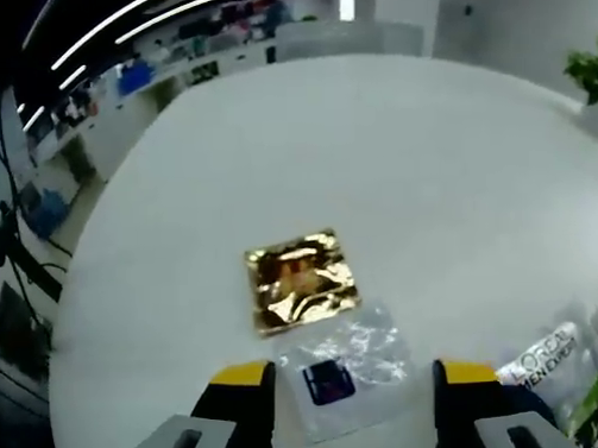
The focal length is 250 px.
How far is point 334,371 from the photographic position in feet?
0.369

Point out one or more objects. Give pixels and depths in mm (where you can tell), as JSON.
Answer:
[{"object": "clear packet", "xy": [340, 367]}, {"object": "gold sachet", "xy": [299, 282], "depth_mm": 153}, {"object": "round white table", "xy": [417, 164], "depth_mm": 221}]

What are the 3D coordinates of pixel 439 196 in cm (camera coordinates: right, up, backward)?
(11.5, 2.6, -18.6)

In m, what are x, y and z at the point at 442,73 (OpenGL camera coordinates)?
(0.368, 0.441, -0.528)

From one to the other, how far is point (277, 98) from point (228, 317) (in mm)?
392

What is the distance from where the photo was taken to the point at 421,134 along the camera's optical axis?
0.263 m

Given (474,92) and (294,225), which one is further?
(474,92)

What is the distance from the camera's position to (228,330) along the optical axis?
13.9 centimetres

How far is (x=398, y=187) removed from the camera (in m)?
0.201

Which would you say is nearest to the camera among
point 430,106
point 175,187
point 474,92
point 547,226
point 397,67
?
point 547,226

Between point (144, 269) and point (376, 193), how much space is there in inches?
8.16

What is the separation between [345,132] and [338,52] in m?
0.798

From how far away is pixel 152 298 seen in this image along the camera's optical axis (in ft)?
0.538

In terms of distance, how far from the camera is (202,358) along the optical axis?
128mm

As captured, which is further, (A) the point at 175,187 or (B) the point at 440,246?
(A) the point at 175,187

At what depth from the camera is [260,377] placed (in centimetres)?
8.7

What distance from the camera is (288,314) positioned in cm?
14.0

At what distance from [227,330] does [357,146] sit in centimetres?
21.3
